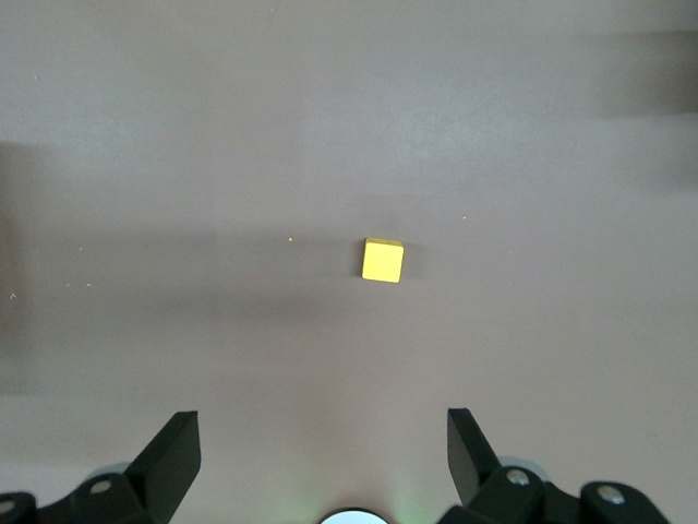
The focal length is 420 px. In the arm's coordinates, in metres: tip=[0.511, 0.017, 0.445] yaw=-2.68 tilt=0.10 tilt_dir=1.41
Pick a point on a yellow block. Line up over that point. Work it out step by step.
Yellow block: at (382, 257)
Where the gripper would land: (358, 244)
Gap right in the picture ≈ 0.032 m
Gap up in the picture ≈ -0.009 m
Picture right, in the arm's axes = (cos(yaw), sin(yaw)) = (cos(-2.68), sin(-2.68)) = (-0.895, -0.445)
Picture up, in the arm's axes = (-sin(yaw), cos(yaw)) = (0.445, -0.895)
Move = gap right × picture right + gap up × picture up = 0.032 × (-0.895, -0.445) + (-0.009) × (0.445, -0.895) = (-0.033, -0.006) m
New position = tip + move = (0.511, 0.017) + (-0.033, -0.006) = (0.478, 0.011) m
Length of the move = √((-0.033)² + (-0.006)²) = 0.034 m
Lined up already (within 0.02 m)? 0.034 ≥ 0.02, so no
